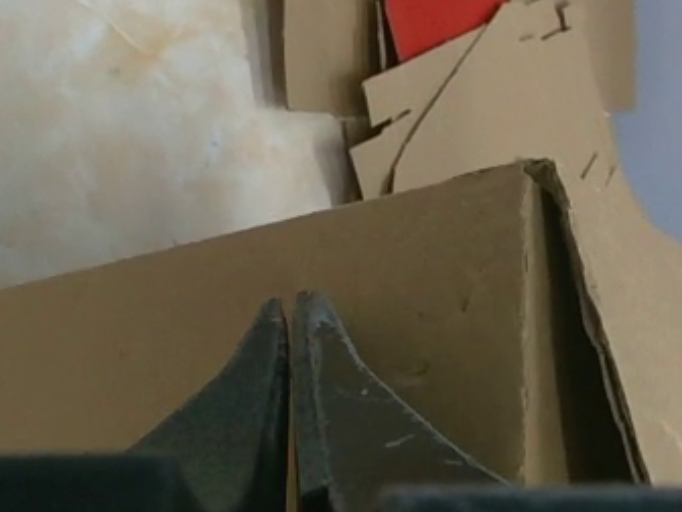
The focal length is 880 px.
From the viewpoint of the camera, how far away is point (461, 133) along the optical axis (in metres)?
0.567

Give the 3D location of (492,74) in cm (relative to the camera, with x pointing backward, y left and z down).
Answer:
(-60.0, -10.3, -12.5)

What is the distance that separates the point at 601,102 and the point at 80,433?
2.150 ft

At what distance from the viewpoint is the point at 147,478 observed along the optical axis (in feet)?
0.117

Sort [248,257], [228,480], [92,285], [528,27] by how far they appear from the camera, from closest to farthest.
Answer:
[228,480] < [248,257] < [92,285] < [528,27]

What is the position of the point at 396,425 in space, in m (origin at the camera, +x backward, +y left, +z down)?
(-0.092, -0.006, 0.017)

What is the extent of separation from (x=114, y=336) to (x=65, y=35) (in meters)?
0.223

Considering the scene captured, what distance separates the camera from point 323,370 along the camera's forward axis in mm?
109

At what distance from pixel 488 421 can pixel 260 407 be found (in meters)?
0.043

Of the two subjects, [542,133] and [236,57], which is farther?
[542,133]

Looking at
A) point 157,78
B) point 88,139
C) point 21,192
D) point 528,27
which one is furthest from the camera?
point 528,27

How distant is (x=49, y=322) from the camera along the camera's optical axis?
0.211 metres

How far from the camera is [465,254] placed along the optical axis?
0.456 ft

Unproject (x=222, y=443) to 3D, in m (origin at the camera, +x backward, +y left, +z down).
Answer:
(-0.086, 0.012, 0.018)

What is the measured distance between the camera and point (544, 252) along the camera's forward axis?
0.446 ft

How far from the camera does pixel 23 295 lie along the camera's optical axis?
222 mm

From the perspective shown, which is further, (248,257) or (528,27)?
(528,27)

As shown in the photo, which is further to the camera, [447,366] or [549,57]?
[549,57]

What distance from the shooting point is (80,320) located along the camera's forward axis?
20.2cm

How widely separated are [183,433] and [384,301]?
0.206 feet

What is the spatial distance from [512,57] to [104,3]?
0.332 metres

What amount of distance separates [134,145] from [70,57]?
0.049 metres

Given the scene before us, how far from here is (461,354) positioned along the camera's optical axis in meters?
0.134
